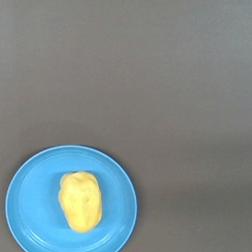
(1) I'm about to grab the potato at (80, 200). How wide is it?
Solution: Approximately 58 mm
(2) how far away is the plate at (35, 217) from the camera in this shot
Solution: Approximately 563 mm
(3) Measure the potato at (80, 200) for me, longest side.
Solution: Approximately 88 mm
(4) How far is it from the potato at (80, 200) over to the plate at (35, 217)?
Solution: Approximately 98 mm
